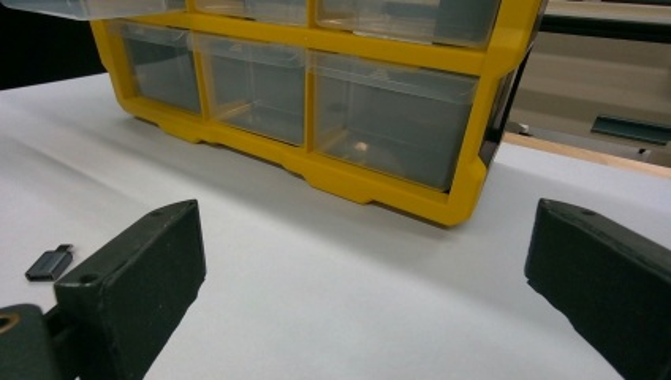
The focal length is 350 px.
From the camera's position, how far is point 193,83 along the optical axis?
32.7cm

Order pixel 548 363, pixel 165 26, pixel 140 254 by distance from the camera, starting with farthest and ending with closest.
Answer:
pixel 165 26, pixel 548 363, pixel 140 254

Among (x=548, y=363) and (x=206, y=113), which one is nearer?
(x=548, y=363)

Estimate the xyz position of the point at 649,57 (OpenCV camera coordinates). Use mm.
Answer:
(961, -403, 1045)

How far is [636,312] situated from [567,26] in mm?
1043

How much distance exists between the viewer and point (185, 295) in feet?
0.27

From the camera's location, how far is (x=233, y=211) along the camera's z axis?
252 mm

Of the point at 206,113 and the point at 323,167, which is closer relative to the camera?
the point at 323,167

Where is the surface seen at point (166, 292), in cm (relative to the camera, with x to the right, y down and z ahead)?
(-3.7, 2.2, 7.5)

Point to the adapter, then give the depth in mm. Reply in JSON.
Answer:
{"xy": [49, 263], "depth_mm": 194}

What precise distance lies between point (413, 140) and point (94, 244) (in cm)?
21.8

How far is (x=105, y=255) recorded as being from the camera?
0.213ft

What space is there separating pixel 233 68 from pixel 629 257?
0.963 ft

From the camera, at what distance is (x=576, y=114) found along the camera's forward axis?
3.990ft

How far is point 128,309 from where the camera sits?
0.06 m

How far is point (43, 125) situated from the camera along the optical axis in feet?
1.20

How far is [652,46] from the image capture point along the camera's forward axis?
40.54 inches

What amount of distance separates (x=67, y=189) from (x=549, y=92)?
1.42m
